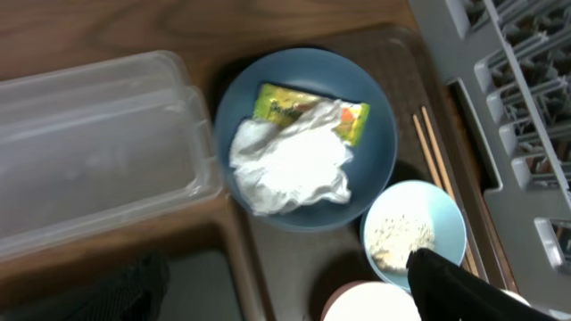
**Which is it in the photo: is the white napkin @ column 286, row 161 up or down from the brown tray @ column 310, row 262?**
up

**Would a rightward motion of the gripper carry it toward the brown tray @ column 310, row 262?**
yes

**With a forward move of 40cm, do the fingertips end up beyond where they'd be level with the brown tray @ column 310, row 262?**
yes

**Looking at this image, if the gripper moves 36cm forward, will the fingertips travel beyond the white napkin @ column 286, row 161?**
yes

